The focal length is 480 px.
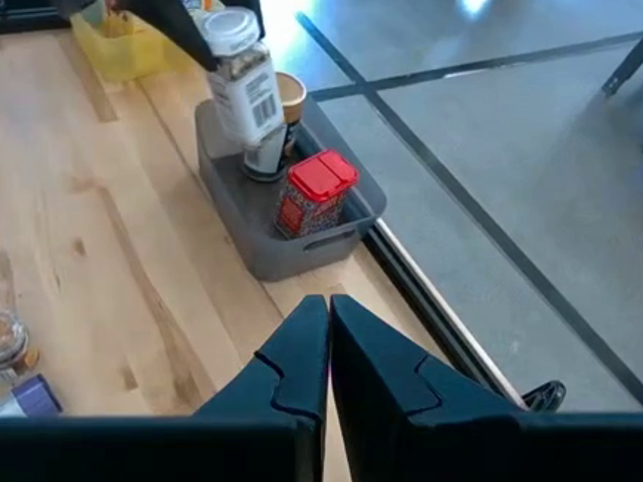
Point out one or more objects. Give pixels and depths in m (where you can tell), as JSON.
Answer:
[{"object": "grey bin", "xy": [265, 249], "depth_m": 0.439}, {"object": "red packet", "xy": [320, 191], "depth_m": 0.455}, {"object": "tan cup", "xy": [288, 99]}, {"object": "small labelled jar", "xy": [243, 76], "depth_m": 0.354}]

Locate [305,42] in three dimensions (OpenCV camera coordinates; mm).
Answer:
(-83, -984, 2373)

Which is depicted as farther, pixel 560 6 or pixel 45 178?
pixel 560 6

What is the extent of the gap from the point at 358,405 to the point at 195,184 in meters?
0.485

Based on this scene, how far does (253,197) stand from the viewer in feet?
1.768

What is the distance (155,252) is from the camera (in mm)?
471

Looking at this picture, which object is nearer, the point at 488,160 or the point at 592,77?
the point at 488,160

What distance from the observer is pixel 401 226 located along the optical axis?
70.08 inches

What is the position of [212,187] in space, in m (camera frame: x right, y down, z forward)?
(-0.119, -0.058, 0.514)

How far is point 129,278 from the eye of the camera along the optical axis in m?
0.446

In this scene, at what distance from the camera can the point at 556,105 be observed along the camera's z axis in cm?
256.3

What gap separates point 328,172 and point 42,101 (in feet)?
1.190

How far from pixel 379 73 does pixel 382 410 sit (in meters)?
2.451

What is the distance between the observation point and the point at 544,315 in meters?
1.697

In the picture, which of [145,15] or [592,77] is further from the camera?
[592,77]

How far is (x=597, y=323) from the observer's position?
1.741 m

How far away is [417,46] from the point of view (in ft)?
8.524

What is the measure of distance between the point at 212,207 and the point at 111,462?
0.499 m
